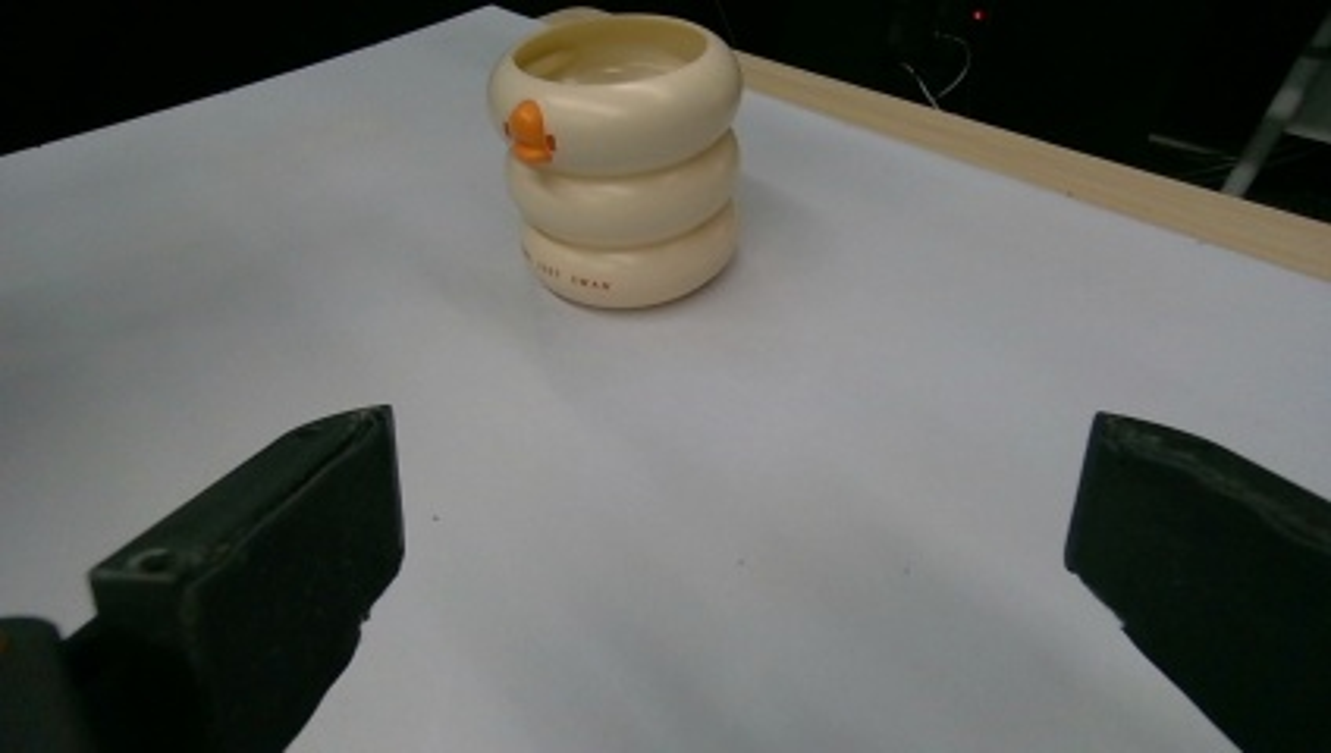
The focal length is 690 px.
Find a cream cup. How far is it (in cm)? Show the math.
Pixel: (616, 89)
Endpoints: (494, 116), (739, 75)
Apparent size = sqrt((739 - 494)**2 + (116 - 75)**2) = 248 px
Real size ~ 9.5 cm
Depth = focal length * real size / apparent size = 690 * 9.5 / 248 = 26.4 cm
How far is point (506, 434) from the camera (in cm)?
26.1
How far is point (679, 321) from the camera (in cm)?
30.1
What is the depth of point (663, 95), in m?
0.25
